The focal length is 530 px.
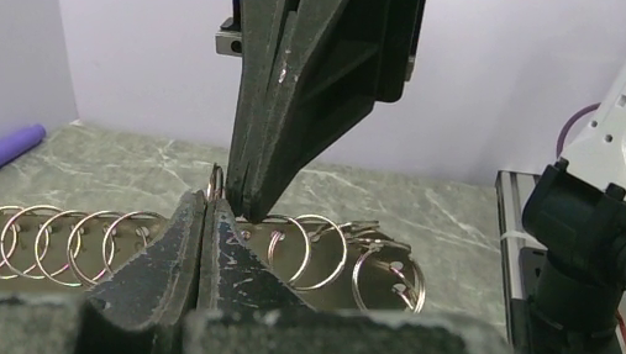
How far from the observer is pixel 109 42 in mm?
842

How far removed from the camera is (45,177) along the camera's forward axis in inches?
28.56

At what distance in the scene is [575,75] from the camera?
707mm

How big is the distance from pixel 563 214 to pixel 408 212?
24.7 centimetres

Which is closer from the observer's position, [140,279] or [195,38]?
[140,279]

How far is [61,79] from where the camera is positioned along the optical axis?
86.7 cm

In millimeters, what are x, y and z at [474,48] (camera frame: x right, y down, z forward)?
(205, -166, 716)

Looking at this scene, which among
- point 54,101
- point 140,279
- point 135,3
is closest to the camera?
point 140,279

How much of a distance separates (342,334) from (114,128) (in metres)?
0.91

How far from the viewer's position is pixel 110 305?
74 millimetres

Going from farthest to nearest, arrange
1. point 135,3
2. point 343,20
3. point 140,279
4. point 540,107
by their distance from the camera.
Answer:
point 135,3 > point 540,107 > point 343,20 > point 140,279

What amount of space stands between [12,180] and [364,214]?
0.49 m

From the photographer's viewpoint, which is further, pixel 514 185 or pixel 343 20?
pixel 514 185

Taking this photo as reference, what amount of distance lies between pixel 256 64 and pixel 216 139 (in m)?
0.74

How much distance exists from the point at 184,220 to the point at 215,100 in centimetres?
74.7

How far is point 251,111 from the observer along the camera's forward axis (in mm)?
151

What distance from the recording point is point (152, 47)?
82.7cm

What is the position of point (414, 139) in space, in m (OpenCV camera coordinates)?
(0.141, -0.054, 0.795)

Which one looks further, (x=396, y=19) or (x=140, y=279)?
(x=396, y=19)

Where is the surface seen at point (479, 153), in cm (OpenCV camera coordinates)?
(22.7, -3.4, 78.2)

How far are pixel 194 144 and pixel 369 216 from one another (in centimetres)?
31.7

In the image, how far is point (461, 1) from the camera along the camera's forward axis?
2.271ft

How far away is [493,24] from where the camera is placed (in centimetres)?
69.7
